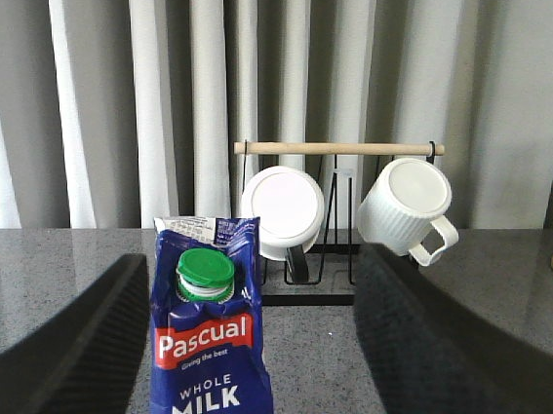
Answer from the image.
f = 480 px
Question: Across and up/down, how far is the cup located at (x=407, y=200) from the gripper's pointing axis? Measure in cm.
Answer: right 15.3 centimetres / down 13.9 centimetres

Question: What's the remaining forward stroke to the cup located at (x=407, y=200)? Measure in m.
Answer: 0.350 metres

